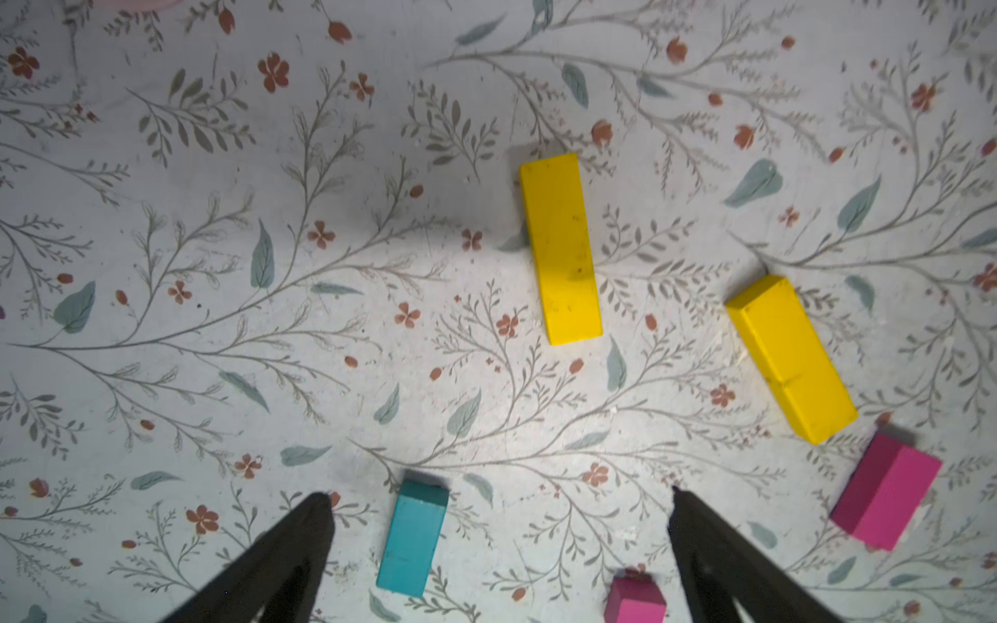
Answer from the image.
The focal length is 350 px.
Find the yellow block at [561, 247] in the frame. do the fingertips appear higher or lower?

Lower.

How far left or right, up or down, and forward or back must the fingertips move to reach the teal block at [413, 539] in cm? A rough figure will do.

Left 5 cm, down 11 cm, forward 6 cm.

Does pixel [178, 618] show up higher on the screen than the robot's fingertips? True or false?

False.

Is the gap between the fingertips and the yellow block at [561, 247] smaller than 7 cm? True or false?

False.

